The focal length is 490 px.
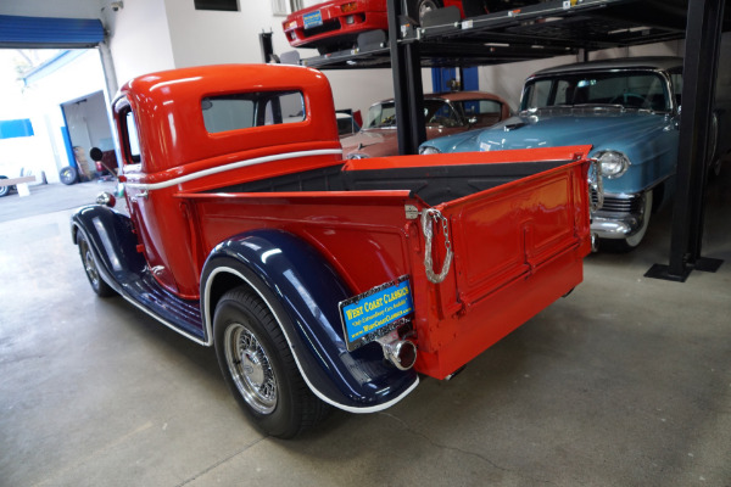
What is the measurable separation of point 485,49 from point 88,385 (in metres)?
5.91

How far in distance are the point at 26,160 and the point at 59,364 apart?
1963 centimetres

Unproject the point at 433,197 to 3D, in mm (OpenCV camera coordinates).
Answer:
(401, -271, 2904)

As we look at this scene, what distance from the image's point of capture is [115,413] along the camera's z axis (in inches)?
103

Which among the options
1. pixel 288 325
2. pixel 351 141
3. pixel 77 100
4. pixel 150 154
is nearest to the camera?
pixel 288 325

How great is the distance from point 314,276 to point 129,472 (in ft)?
4.02

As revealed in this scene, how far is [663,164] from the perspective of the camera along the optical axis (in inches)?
163

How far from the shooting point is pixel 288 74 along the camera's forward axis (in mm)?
3248

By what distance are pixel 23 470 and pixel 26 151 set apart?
20.8 meters

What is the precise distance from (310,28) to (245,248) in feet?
15.6

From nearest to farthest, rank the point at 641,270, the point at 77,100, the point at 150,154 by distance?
the point at 150,154, the point at 641,270, the point at 77,100

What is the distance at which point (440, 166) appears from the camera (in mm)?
2795

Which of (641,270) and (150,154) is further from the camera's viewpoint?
(641,270)

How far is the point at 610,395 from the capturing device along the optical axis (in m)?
2.39

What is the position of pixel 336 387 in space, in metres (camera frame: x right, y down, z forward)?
(-0.10, 0.52, 1.77)

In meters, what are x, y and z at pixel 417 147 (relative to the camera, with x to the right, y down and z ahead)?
(0.55, -1.02, 5.21)

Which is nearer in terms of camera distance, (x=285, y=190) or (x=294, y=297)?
(x=294, y=297)

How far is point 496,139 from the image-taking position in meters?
4.59

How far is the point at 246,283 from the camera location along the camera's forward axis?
2.18 m

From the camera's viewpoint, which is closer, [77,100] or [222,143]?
[222,143]

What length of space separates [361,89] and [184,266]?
9.52m

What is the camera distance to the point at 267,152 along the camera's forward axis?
3.14 meters

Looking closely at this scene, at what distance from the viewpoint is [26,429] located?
257 centimetres
